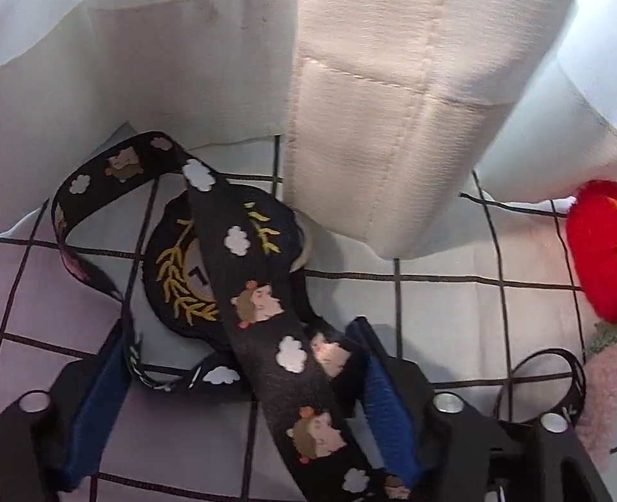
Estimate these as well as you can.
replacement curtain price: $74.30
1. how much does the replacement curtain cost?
$74.30
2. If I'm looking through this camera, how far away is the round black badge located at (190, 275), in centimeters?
~12.0 centimetres
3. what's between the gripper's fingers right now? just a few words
a patterned black strap
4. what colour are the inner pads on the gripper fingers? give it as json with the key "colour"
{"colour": "blue"}
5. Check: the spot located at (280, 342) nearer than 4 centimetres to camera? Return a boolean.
false
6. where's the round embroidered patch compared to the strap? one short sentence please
the round patch is partly under the strap.
